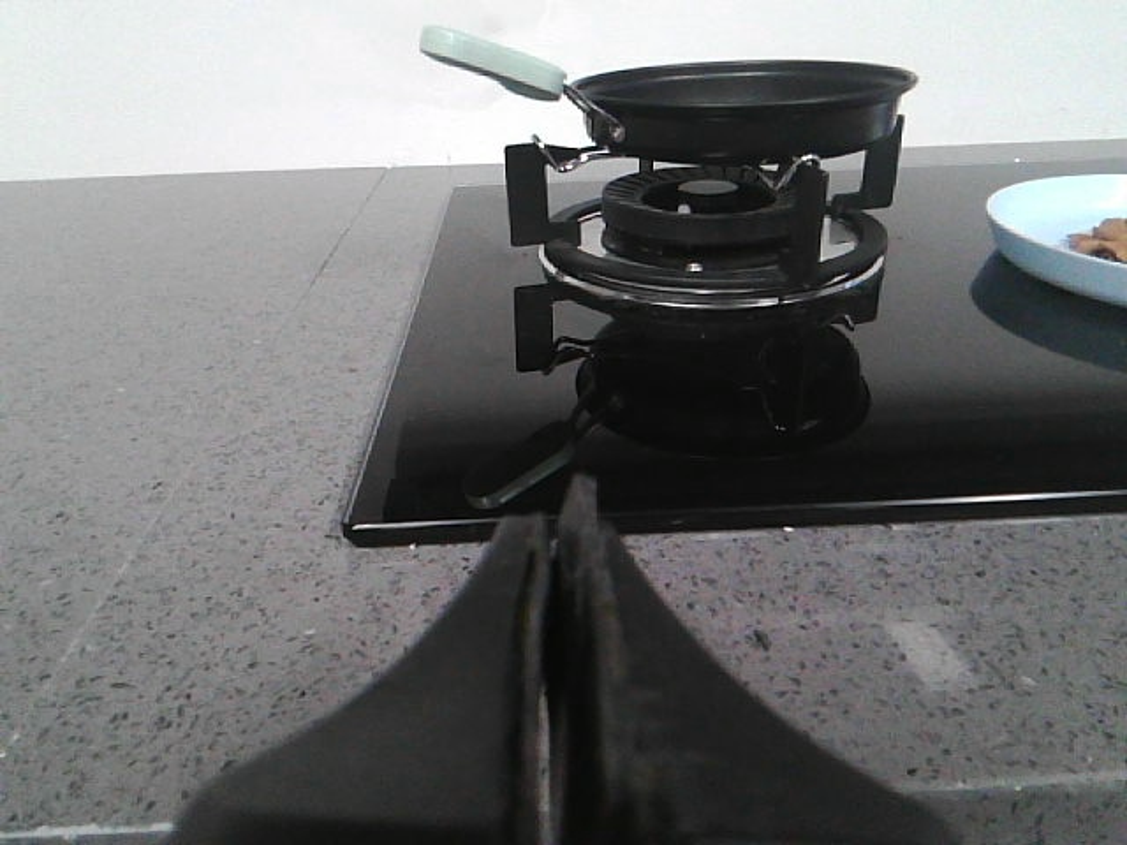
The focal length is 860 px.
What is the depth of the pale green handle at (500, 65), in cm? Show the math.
Real size ≈ 6.5 cm
Edges: (421, 33), (565, 91)
Apparent size = √((565 - 421)² + (91 - 33)²) = 155 px
Depth = focal length × real size / apparent size = 860 × 6.5 / 155 = 36.1 cm
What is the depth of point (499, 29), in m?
0.661
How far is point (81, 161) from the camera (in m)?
0.689
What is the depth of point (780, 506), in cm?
25.3
